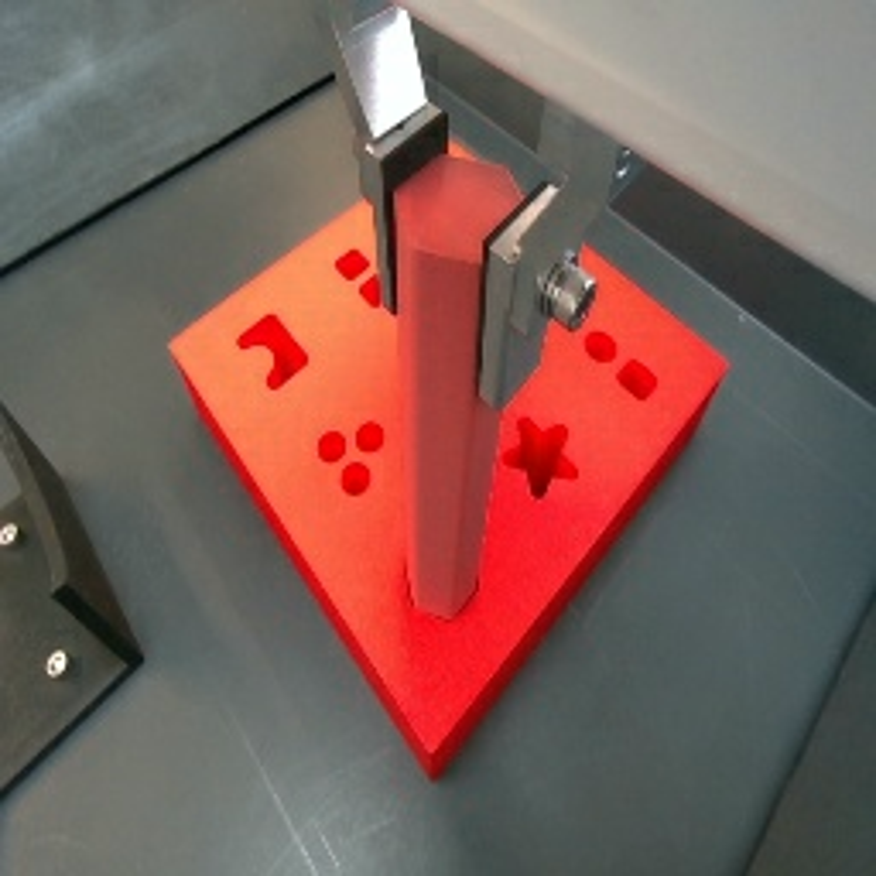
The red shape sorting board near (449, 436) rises 8 inches from the tabletop.
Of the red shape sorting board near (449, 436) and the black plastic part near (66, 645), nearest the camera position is the red shape sorting board.
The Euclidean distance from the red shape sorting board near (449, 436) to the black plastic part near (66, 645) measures 9 inches.
